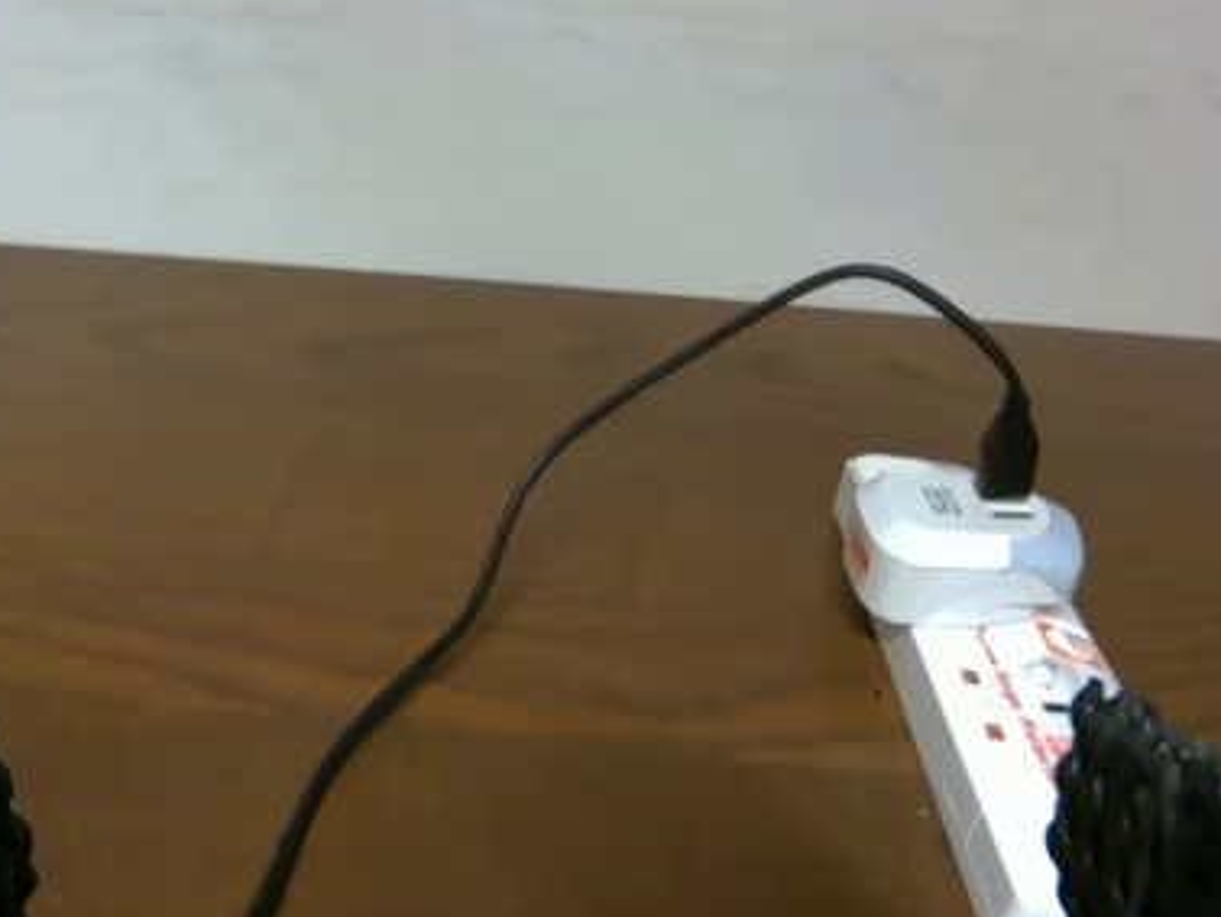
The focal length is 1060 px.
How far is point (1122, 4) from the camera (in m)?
0.526
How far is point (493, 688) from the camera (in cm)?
33.8
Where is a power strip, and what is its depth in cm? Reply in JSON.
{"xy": [963, 562], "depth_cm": 32.4}
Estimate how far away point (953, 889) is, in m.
0.281
